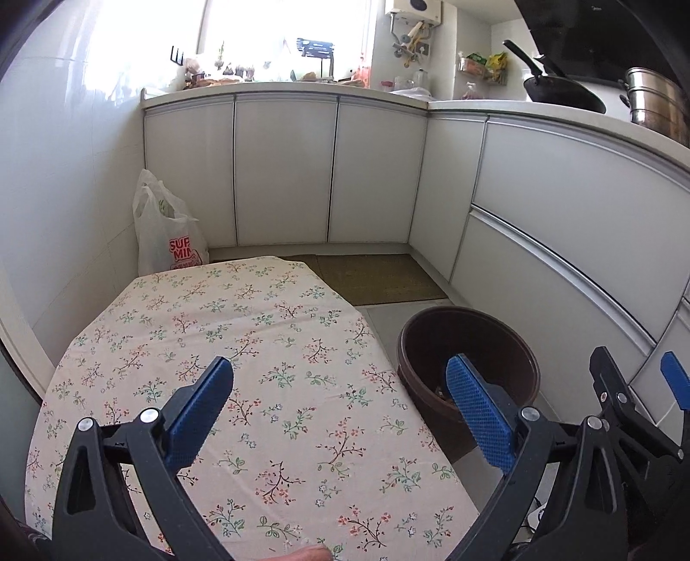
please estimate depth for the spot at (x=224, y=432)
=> 0.268 m.
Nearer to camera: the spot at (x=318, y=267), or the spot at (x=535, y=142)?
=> The spot at (x=535, y=142).
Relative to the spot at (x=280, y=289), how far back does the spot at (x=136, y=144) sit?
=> 0.148 m.
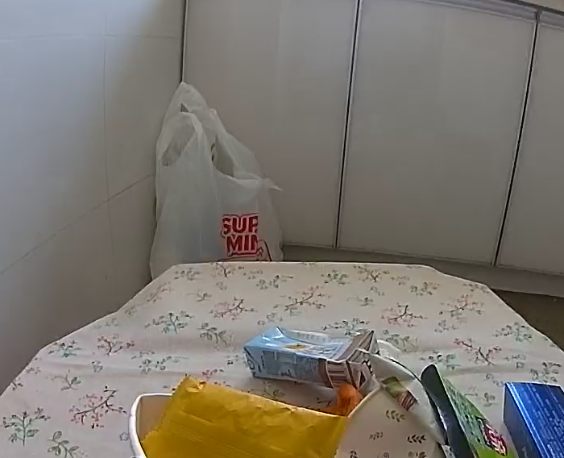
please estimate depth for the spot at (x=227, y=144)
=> 1.069 m.
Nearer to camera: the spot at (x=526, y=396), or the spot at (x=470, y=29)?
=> The spot at (x=526, y=396).
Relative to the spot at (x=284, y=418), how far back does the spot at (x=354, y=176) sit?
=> 0.922 m.
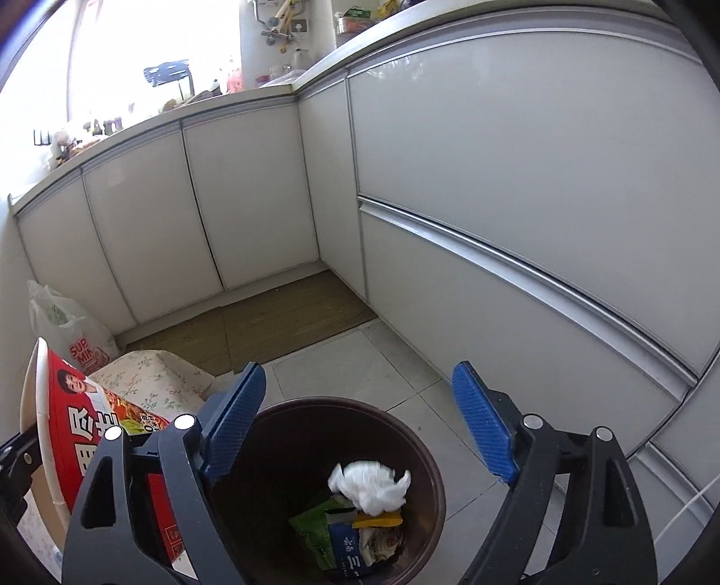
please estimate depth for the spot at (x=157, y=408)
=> 0.332 m.
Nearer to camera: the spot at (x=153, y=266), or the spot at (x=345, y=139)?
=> The spot at (x=345, y=139).
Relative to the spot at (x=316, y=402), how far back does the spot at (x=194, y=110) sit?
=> 0.296 m.
